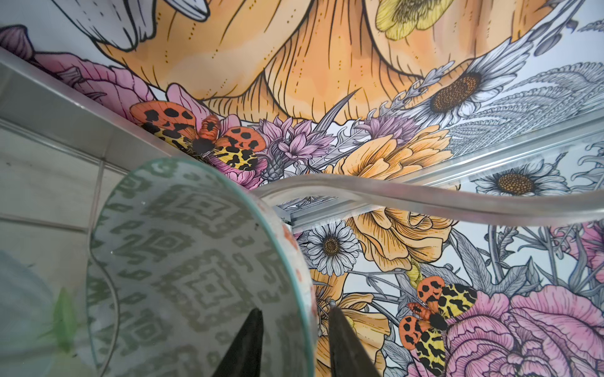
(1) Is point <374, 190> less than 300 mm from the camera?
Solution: yes
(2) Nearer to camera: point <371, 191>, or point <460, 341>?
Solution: Point <371, 191> is closer to the camera.
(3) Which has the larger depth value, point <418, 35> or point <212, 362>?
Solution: Probably point <418, 35>.
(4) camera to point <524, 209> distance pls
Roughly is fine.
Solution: I'd estimate 94 mm.
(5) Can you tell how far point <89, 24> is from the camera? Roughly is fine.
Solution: The camera is 134 mm from point <89, 24>.
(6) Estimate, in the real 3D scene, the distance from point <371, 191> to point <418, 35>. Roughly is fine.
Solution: approx 151 mm
